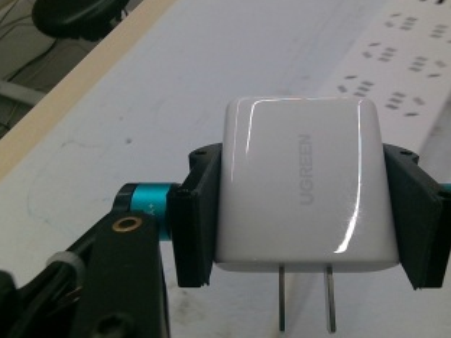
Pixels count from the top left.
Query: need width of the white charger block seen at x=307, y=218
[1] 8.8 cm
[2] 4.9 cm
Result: 2
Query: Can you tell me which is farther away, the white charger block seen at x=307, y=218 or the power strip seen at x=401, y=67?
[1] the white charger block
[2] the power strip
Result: 2
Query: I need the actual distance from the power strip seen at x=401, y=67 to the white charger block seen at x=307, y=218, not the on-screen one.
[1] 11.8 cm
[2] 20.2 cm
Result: 2
